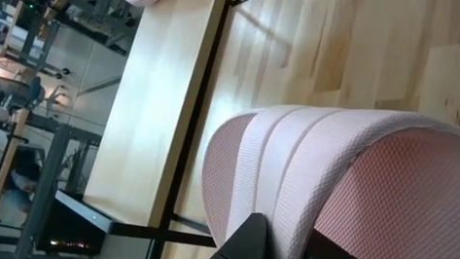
Operator: Before approaching the pink slide @ (x=432, y=198), how far must I move horizontally and vertically to be lined up?
Options: left 6.5 cm; up 0.3 cm | right 6.5 cm; up 0.3 cm
Robot: right 6.5 cm; up 0.3 cm
Operator: Along the gripper's pointing direction, would the pink slide @ (x=432, y=198) lie beyond a 4 cm advance?
Options: Yes | No
Robot: No
